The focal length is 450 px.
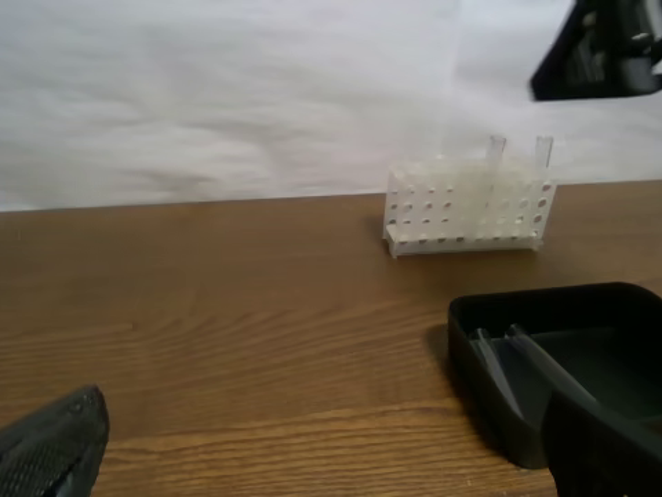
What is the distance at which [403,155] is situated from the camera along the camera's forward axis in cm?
64.0

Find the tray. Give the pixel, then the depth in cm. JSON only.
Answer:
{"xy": [607, 366], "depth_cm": 35.7}

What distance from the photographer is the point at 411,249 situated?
49.8cm

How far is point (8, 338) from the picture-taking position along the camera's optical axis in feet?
1.209

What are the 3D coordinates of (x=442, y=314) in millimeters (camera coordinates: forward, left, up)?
(413, -102, -60)

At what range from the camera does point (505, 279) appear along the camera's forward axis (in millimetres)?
467

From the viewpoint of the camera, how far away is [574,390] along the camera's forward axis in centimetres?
33.0

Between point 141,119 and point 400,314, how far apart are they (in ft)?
1.317

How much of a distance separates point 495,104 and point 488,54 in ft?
0.226

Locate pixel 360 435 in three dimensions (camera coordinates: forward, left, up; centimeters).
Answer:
(29.5, -2.0, -12.4)

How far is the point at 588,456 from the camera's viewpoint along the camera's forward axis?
80mm

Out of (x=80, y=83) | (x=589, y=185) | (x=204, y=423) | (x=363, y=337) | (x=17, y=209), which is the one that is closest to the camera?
(x=204, y=423)

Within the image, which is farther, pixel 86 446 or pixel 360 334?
pixel 360 334

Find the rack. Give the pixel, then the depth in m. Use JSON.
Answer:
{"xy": [470, 207], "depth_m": 0.481}

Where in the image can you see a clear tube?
(499, 372)

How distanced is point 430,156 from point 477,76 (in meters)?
0.121

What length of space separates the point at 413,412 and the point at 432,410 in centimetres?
1.4

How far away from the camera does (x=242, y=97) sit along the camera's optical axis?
1.846ft

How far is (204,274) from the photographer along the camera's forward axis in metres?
0.464

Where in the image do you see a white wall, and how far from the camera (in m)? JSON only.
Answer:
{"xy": [167, 95], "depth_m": 0.547}
